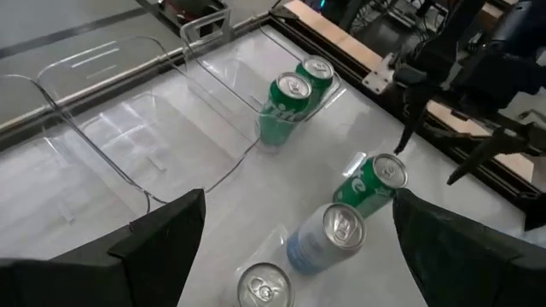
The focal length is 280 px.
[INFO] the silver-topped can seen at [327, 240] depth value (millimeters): 300
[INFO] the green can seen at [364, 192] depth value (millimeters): 387
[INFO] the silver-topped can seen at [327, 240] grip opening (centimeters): 6.1
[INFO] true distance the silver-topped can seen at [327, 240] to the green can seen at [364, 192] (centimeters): 11.8
